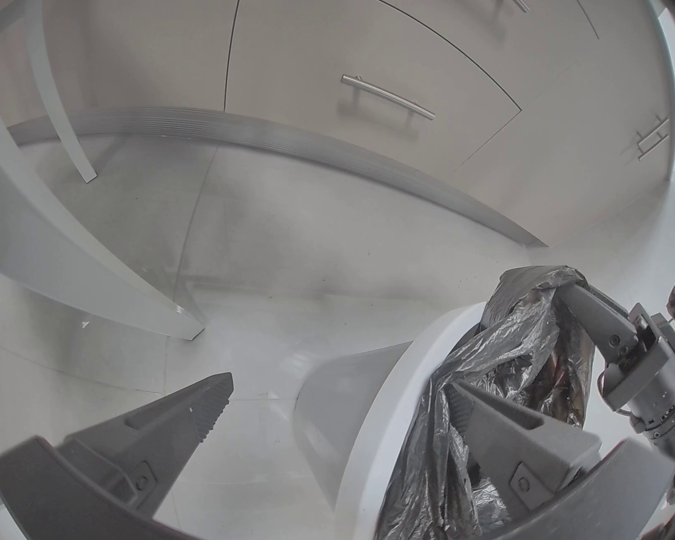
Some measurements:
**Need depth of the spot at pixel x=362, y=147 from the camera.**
About 365 mm.

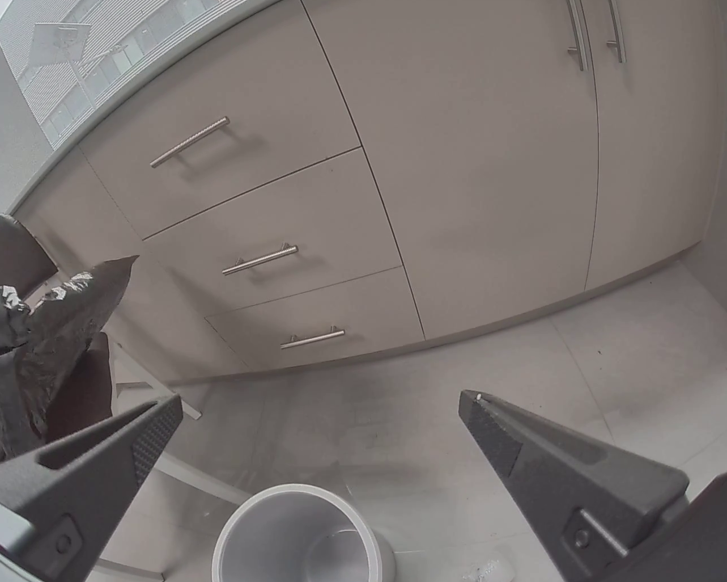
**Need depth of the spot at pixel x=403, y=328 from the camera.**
About 632 mm.

